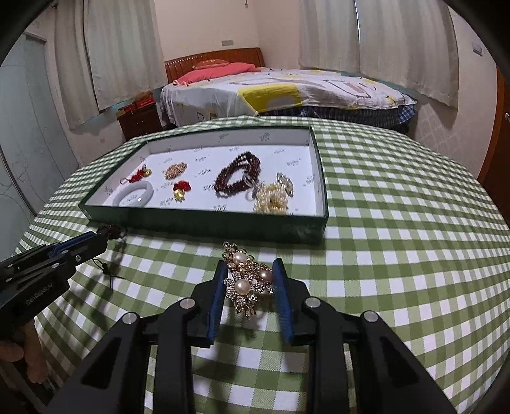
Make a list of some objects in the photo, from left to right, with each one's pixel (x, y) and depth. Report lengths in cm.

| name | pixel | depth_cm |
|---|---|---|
| white jade bangle | [142, 200] | 23.7 |
| red gold charm | [143, 172] | 30.1 |
| brown wooden nightstand | [145, 120] | 175.7 |
| red gold charm | [180, 188] | 24.5 |
| green white box | [185, 167] | 29.6 |
| red pillow | [193, 76] | 162.8 |
| red pillow | [211, 63] | 168.6 |
| bed | [323, 94] | 59.9 |

